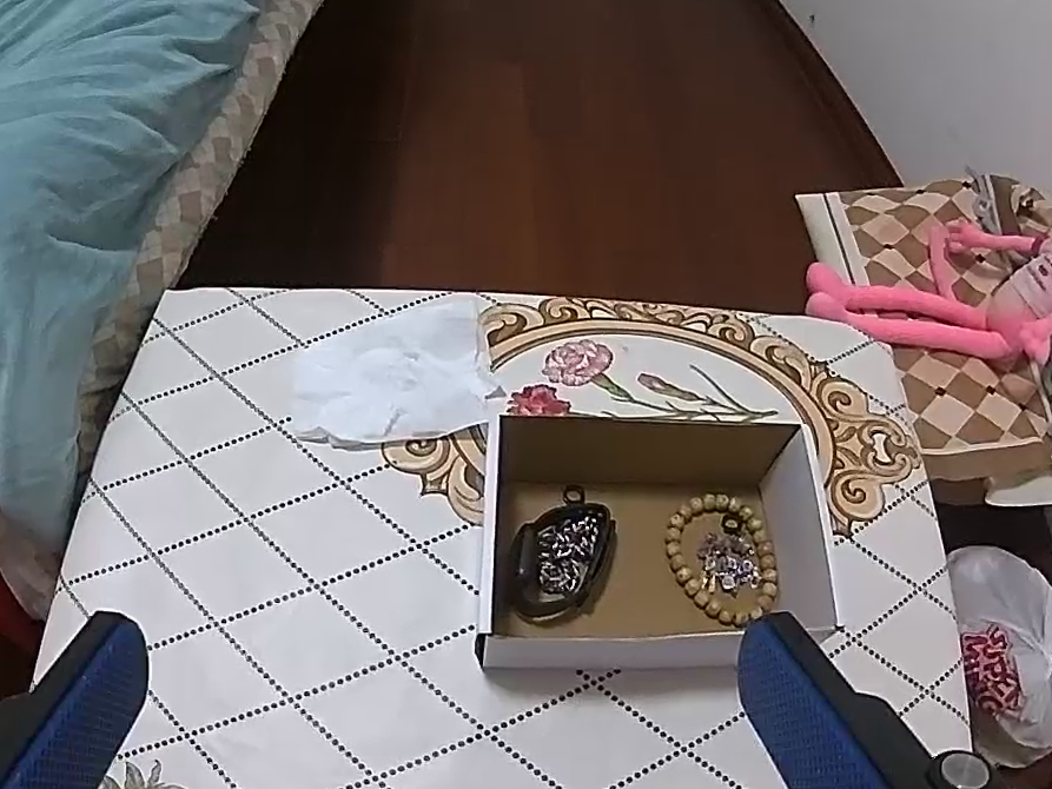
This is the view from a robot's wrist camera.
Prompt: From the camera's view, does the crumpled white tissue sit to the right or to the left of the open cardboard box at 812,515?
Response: left

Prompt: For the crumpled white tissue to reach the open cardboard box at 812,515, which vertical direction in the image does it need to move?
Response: down

